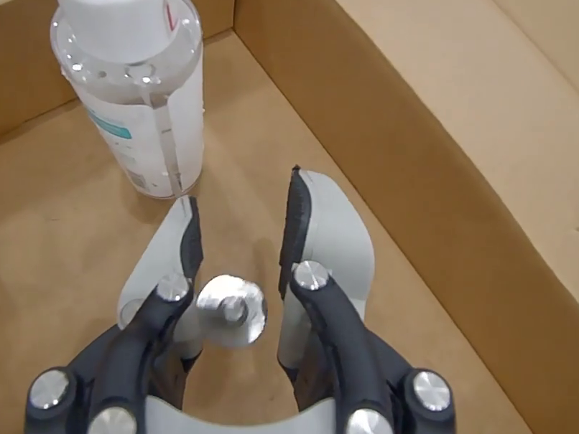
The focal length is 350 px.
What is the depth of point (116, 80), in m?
0.089
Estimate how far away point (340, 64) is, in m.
0.155
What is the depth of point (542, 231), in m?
0.124
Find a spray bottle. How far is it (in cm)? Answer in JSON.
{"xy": [126, 34], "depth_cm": 7.8}
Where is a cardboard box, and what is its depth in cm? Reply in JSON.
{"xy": [381, 19], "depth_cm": 14.9}
